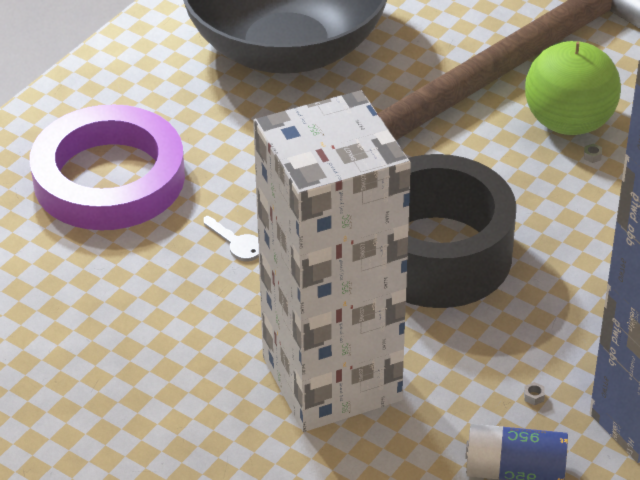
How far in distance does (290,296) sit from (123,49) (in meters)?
0.423

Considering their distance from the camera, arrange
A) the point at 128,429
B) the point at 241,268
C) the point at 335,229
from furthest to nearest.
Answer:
1. the point at 241,268
2. the point at 128,429
3. the point at 335,229

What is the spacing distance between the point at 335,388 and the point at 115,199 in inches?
9.62

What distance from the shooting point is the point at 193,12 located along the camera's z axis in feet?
4.761

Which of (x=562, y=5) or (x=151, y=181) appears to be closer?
(x=151, y=181)

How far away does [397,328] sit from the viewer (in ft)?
3.913

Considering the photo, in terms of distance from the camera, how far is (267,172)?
1.130 metres

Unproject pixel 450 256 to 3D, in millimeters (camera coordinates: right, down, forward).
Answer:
(87, 11, 1272)

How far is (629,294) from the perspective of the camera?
3.718 ft

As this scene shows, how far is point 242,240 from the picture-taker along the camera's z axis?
1349mm

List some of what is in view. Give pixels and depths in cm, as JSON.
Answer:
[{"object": "box", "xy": [332, 257], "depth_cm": 112.6}]

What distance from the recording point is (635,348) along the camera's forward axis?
1.151 metres

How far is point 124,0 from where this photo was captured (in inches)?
120.60

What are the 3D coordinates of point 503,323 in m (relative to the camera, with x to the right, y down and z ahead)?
(0.125, 0.057, 1.294)

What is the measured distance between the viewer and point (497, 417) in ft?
4.045

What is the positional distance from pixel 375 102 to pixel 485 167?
157 millimetres

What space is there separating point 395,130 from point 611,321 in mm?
306

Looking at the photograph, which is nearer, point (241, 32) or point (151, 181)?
point (151, 181)
